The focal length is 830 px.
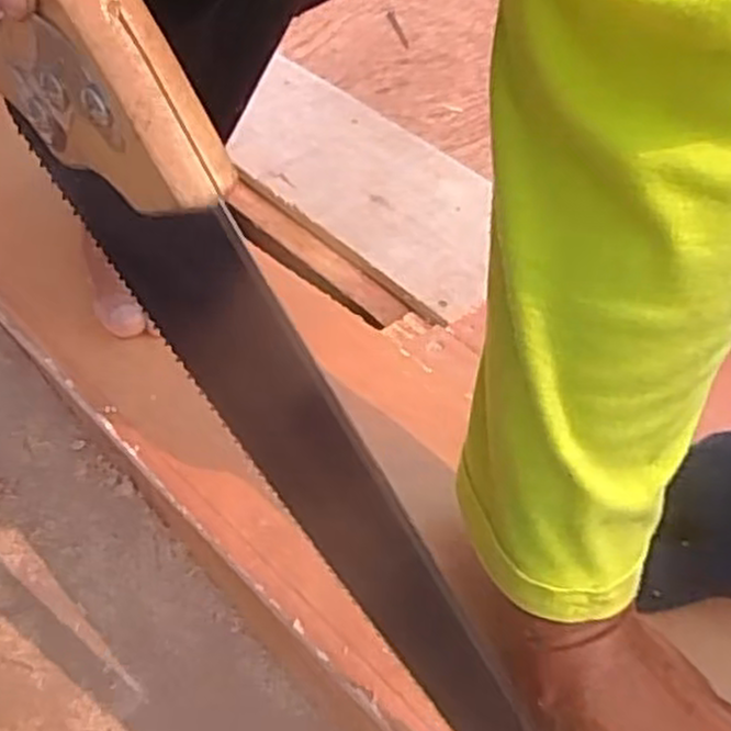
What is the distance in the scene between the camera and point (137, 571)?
2.040 feet

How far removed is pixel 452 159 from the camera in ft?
2.179

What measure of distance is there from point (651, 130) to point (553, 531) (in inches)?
6.06

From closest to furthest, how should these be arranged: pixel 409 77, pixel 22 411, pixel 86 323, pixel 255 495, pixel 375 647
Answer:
pixel 375 647 < pixel 255 495 < pixel 86 323 < pixel 22 411 < pixel 409 77

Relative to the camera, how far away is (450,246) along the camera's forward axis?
0.603 m

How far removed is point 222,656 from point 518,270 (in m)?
0.426

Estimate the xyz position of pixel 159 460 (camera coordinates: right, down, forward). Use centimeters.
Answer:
(-11.3, 5.1, 43.3)

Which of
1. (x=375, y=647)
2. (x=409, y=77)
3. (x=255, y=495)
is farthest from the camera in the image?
(x=409, y=77)

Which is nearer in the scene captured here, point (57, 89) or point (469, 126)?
point (57, 89)

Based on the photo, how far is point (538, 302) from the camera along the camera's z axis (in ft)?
0.903

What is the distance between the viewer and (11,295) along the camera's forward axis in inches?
20.02

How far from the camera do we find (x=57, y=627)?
23.02 inches

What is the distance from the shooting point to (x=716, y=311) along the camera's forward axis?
262 mm

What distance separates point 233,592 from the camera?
609mm

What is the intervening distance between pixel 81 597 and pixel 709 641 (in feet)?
1.377

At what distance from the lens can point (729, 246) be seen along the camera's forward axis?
0.811ft

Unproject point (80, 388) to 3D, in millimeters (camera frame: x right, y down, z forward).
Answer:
(-169, 13, 465)

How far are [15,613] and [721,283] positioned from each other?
0.531 m

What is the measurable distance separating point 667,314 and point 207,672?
447 mm

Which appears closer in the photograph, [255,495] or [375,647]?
[375,647]

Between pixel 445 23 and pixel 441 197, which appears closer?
pixel 441 197

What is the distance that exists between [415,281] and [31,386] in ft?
1.229

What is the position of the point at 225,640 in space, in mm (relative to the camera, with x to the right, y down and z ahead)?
(-106, 201, 598)
